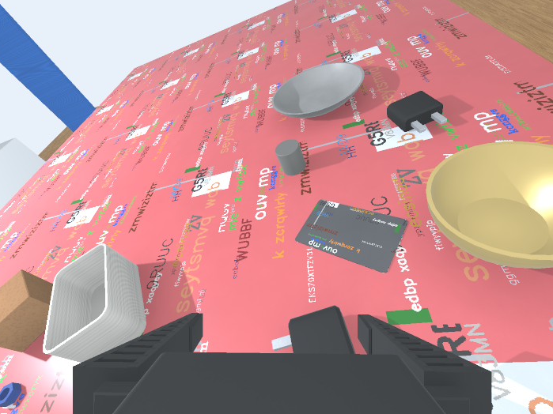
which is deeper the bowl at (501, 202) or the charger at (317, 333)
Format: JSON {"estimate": "bowl"}
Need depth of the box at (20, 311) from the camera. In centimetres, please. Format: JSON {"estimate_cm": 26.9}
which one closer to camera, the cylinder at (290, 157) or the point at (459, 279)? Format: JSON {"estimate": "point at (459, 279)"}
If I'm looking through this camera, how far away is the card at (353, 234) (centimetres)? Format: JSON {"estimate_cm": 23.6}
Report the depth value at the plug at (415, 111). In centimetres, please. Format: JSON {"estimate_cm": 28.4}
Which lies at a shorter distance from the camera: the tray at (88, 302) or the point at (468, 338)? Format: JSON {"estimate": "point at (468, 338)"}
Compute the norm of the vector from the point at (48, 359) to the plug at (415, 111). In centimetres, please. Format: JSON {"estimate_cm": 45.2}
